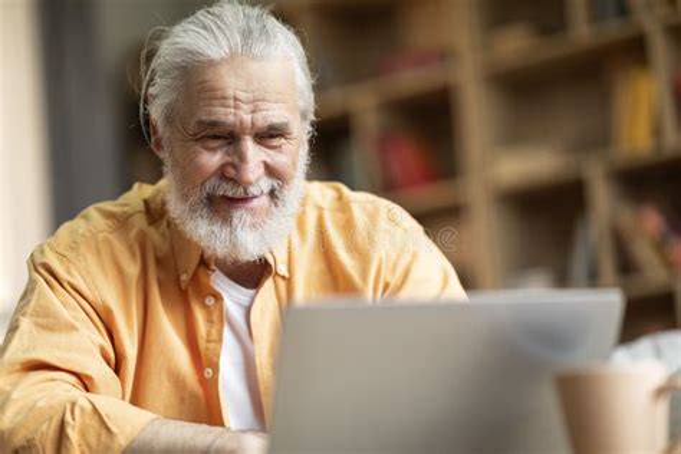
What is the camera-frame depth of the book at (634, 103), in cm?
389.6
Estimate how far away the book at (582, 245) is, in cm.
399.6
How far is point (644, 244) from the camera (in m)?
3.854
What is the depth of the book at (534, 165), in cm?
410.5
